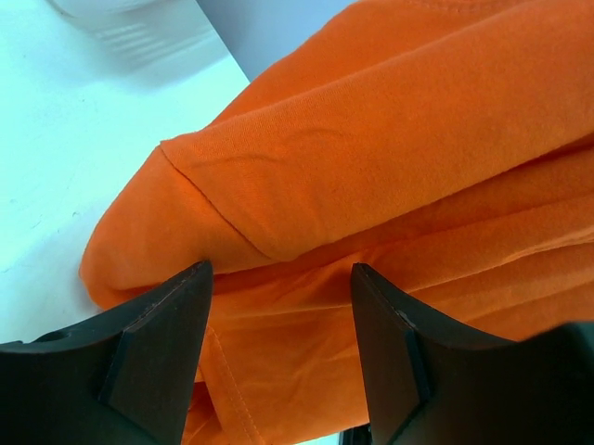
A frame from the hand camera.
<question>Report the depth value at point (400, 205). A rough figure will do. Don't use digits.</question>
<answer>one hundred twenty-five millimetres</answer>
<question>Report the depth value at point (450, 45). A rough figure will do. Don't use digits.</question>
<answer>one hundred twenty millimetres</answer>
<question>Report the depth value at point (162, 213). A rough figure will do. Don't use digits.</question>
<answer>one hundred forty millimetres</answer>
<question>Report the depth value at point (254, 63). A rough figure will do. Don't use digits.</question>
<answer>four hundred eighty-one millimetres</answer>
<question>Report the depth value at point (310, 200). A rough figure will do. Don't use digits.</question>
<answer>one hundred twenty-nine millimetres</answer>
